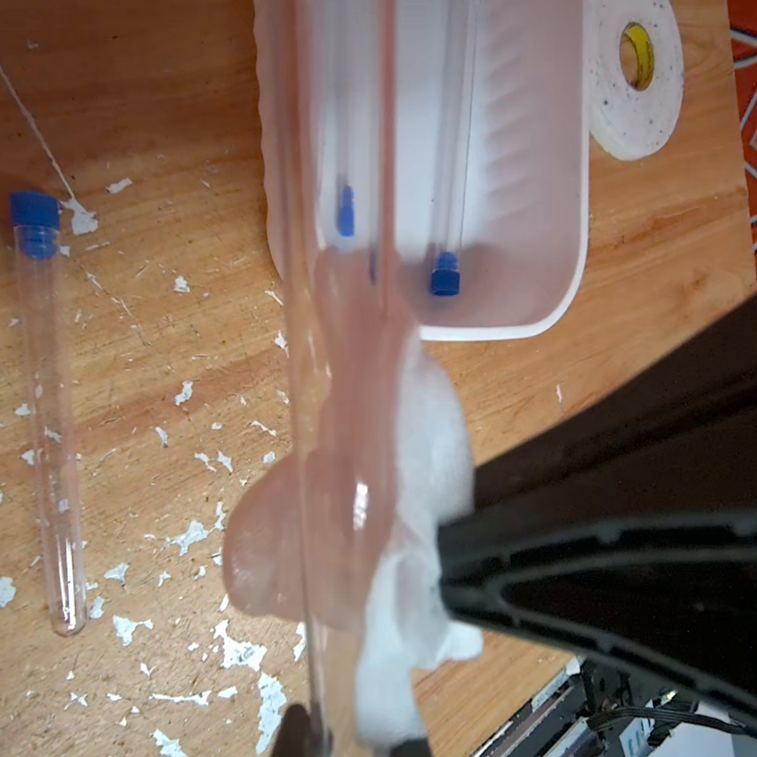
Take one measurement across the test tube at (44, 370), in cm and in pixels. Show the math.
Physical size: about 16.3 cm
Edge pixels: (32, 192), (64, 635)
Apparent size = sqrt((64 - 32)^2 + (635 - 192)^2) = 444 px
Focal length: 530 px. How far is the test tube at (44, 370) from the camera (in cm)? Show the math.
Distance = focal length * physical size / apparent size = 530 * 16.3 / 444 = 19.5 cm
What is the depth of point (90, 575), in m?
0.223
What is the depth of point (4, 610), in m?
0.208
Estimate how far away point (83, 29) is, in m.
0.208
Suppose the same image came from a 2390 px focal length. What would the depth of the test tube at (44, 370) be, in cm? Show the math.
Distance = focal length * physical size / apparent size = 2390 * 16.3 / 444 = 87.7 cm
